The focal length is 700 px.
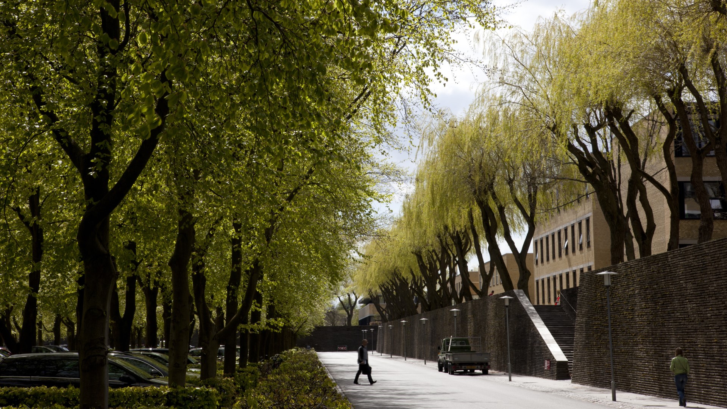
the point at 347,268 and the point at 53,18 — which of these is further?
the point at 347,268

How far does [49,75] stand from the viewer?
9.46 meters

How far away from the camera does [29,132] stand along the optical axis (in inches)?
360

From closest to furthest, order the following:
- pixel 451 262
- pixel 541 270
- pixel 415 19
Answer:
1. pixel 415 19
2. pixel 451 262
3. pixel 541 270

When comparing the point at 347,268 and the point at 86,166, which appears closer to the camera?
the point at 86,166

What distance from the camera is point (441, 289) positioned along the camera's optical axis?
56.0m

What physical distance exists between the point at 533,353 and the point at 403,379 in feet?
19.2

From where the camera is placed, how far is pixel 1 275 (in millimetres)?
15781

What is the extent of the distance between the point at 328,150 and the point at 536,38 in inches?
712

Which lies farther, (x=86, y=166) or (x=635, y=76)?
(x=635, y=76)

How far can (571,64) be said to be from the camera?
20.5 metres

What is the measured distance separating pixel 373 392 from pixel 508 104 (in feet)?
37.3

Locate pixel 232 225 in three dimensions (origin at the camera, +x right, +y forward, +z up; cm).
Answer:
(-293, 1576, -47)

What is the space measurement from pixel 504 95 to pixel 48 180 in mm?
17606

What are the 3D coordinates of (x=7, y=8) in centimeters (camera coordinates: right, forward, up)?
(-432, 854, 239)

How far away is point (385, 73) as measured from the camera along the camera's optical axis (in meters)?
13.9

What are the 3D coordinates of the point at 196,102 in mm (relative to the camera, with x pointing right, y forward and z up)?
(-2229, 9367, 1361)

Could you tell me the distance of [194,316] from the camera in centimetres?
3152

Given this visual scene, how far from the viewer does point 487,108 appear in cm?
2995

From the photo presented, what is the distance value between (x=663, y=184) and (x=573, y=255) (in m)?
16.6

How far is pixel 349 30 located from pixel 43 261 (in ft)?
39.7

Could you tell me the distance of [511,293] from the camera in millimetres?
33938

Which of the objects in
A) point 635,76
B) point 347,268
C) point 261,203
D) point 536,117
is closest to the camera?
point 261,203
